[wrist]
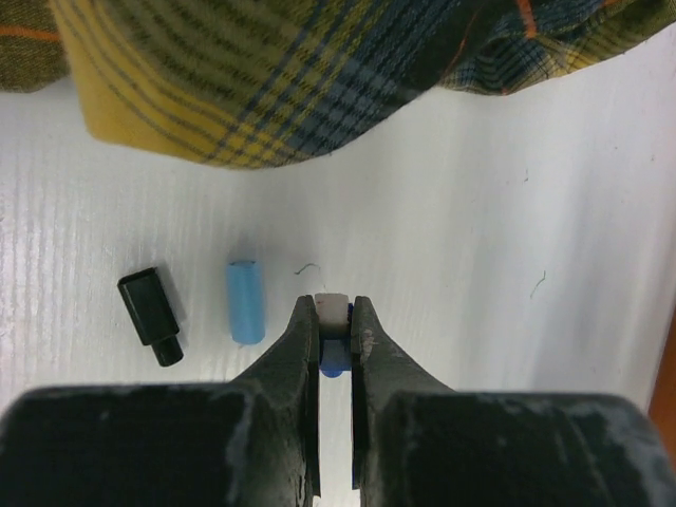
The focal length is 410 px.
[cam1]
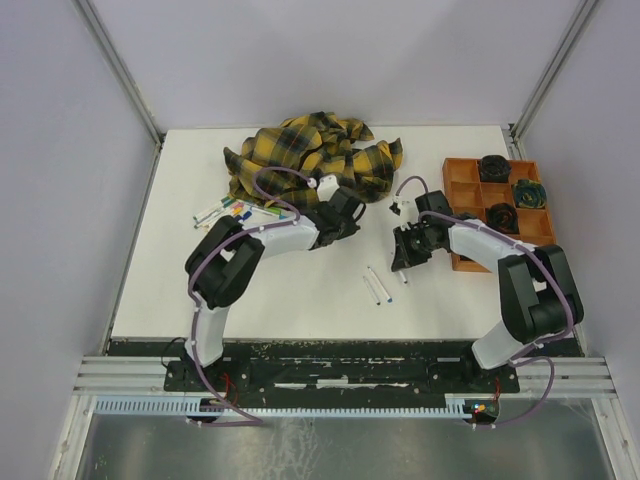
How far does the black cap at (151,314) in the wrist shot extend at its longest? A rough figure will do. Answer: 0.04 m.
